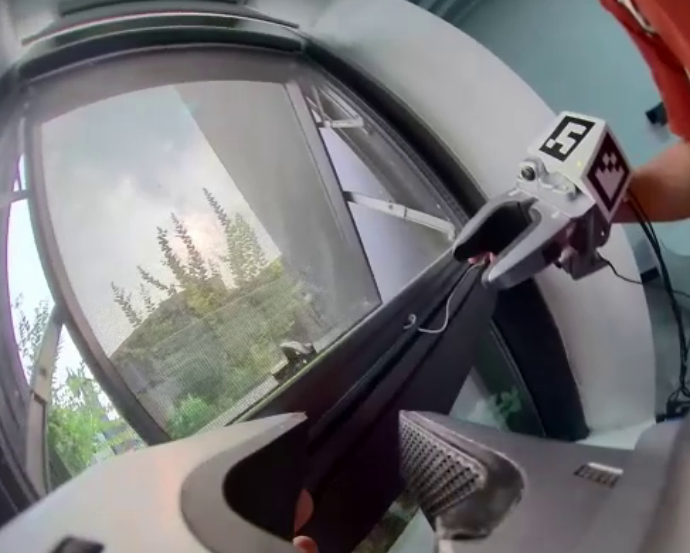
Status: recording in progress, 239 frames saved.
what's the real distance pixel <410, 253> to the bar at <391, 358>
Roughly 48.6 cm

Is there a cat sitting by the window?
No, there isn't.

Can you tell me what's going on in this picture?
A fisheye view shows a gripper with black-and-white markers held near a dark-framed window that looks out on greenery and a cloudy sky, with another gripper's jaws in the foreground.

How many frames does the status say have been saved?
It says 239 frames have been saved.

Distance of pixel <410, 253> from camera < 26 cm? Yes or no?
No

Range to the bar at <391, 358>?
Roughly 16.3 cm

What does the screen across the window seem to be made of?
It looks like a fine woven mesh.

is pixel <485, 397> further away than 100 cm from cam
Yes or no?
No

